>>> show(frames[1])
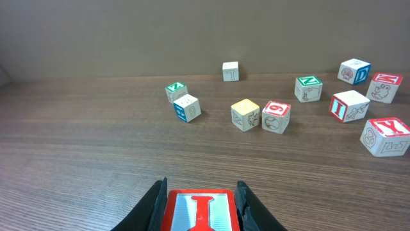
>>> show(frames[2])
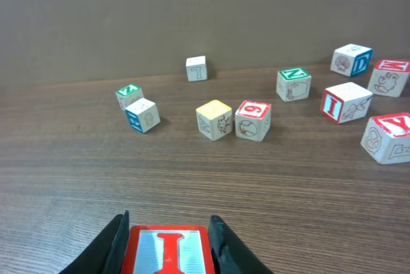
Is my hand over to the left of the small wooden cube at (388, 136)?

Yes

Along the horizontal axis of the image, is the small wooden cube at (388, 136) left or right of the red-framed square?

right

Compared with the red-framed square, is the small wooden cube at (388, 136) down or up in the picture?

up

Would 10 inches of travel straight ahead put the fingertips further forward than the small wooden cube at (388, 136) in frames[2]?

Yes

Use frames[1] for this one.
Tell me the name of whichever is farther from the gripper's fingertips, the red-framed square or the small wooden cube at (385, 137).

small wooden cube

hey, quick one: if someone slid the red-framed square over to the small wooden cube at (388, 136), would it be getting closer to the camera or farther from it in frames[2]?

farther

